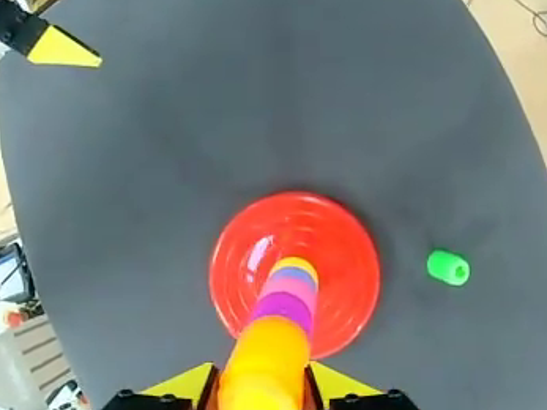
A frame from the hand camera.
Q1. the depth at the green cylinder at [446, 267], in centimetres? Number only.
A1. 28.1

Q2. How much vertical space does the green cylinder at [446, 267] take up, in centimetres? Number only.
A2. 5.0

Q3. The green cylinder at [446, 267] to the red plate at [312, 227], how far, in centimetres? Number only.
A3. 13.3

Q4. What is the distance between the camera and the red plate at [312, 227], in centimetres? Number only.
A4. 30.9

